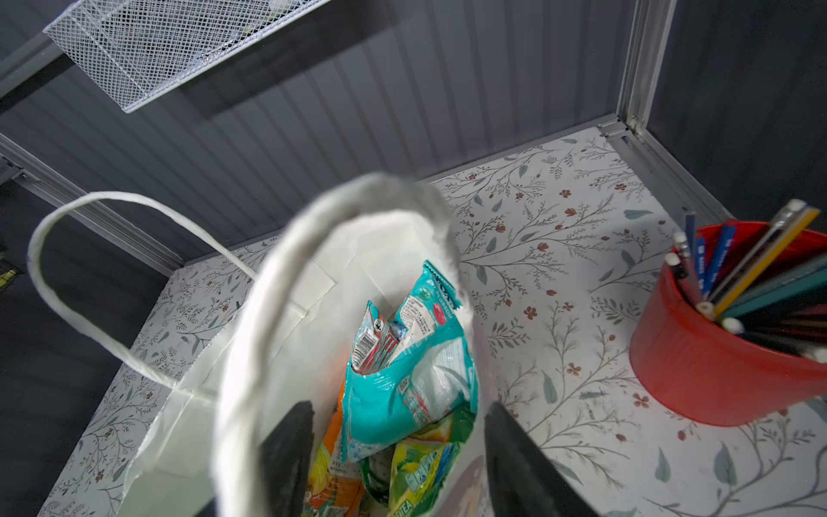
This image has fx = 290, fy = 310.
1. Quick one: tapping the red pencil cup located at [716, 378] to move it nearer the teal packet located at [397, 399]. right or left side, as seen in the image?
Right.
2. If the teal packet located at [397, 399] rolls and bumps the red pencil cup located at [716, 378], does the red pencil cup located at [716, 378] get pushed right or left as the camera sees it?
Right.
